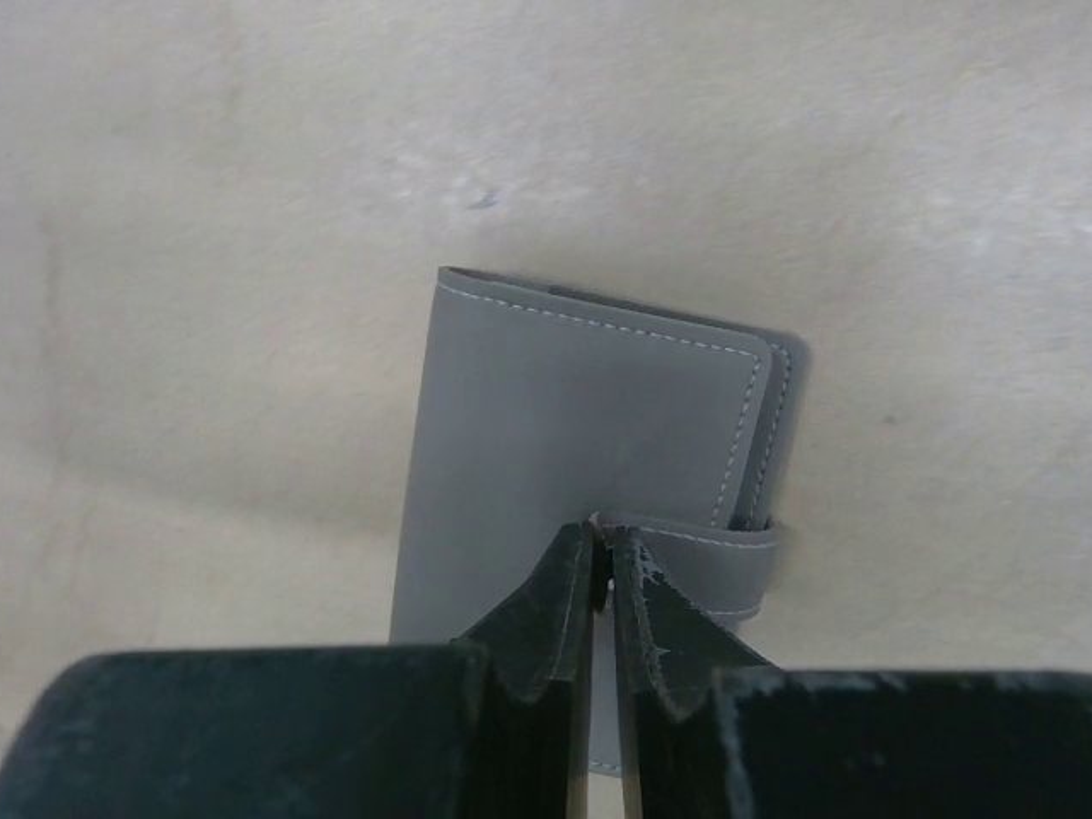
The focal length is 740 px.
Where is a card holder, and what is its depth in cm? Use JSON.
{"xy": [604, 408], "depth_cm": 16.3}
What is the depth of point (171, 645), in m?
0.23
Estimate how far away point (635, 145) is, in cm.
15.7
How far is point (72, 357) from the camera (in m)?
0.21
